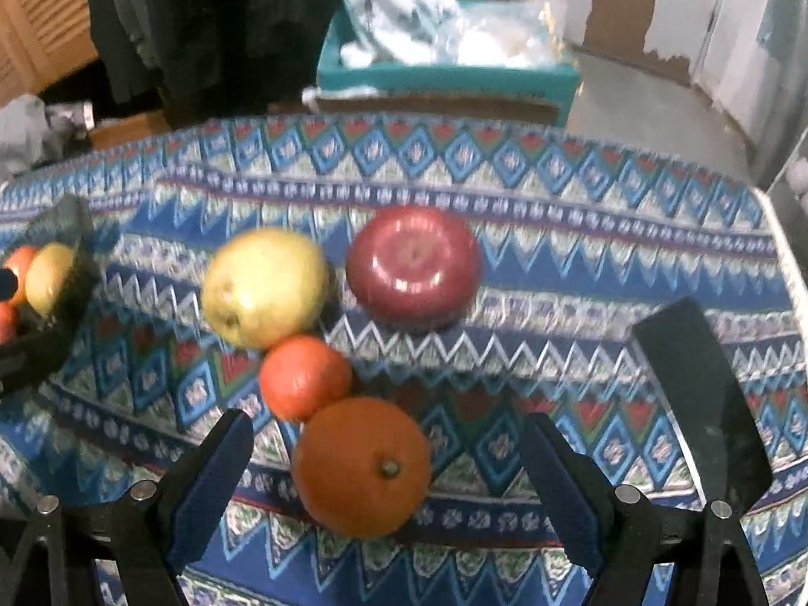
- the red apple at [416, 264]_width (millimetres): 70
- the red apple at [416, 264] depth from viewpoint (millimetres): 177
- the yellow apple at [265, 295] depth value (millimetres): 167
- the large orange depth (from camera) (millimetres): 137
